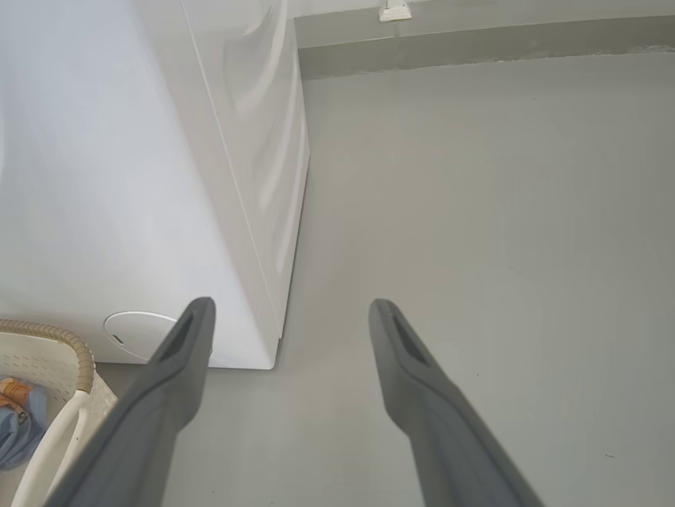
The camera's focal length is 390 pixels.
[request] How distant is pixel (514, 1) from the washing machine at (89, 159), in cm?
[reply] 110.4 cm
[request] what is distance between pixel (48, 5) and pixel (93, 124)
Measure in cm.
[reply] 5.8 cm
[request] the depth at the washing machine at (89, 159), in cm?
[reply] 21.8 cm
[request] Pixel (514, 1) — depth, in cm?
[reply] 100.6 cm
